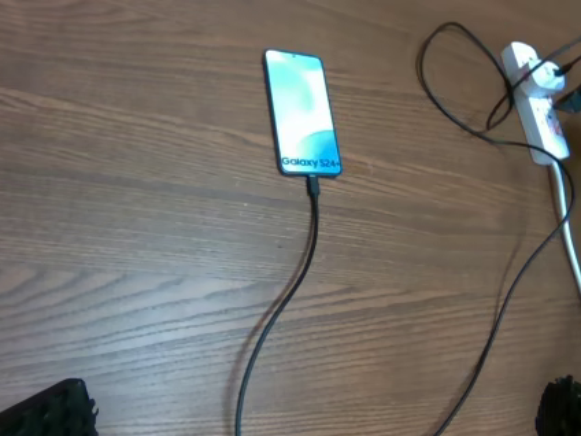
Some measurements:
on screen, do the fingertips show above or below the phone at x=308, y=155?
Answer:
below
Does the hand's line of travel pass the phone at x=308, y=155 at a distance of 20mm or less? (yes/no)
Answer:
no
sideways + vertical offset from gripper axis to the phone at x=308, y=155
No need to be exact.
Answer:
right by 1mm / down by 53mm
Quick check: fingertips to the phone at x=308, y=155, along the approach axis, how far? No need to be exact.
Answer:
414mm
